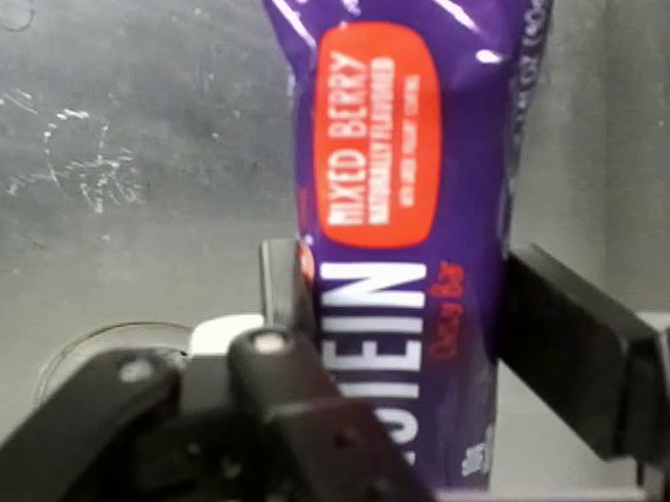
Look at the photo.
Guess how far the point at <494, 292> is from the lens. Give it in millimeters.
It's roughly 159 mm from the lens.

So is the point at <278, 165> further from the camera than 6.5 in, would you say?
Yes.

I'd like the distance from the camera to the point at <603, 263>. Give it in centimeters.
Estimated at 31.1 cm.

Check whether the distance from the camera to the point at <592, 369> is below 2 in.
No.

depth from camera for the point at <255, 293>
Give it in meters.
About 0.329 m.

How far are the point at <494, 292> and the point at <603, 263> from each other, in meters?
Somewhere around 0.164 m.

